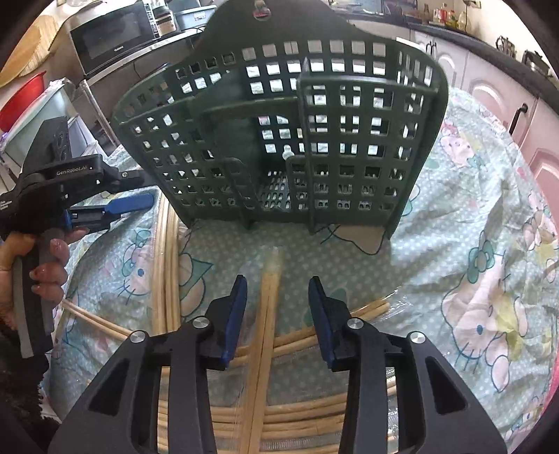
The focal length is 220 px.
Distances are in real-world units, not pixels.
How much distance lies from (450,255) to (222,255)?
18.1cm

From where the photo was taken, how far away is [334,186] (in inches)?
5.00

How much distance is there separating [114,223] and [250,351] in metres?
0.225

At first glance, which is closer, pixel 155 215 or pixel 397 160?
pixel 397 160

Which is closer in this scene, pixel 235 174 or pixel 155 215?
pixel 235 174

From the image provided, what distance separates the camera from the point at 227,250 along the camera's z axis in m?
0.166

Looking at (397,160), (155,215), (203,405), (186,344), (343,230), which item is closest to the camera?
(203,405)

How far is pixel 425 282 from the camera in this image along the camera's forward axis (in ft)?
0.403

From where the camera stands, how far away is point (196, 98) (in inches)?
3.44

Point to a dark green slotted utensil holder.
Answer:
[279,132]

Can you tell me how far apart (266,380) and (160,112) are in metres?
0.165

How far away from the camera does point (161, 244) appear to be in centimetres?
17.2

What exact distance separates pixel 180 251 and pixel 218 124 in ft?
0.377

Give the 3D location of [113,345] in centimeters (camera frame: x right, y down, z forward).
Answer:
(-14.8, 10.5, 12.9)

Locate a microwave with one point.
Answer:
(111,31)

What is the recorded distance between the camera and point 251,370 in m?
0.109

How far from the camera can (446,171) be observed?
171 mm

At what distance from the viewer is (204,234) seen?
17.8 cm

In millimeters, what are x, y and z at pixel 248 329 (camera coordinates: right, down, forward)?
(-19, 65, 129)
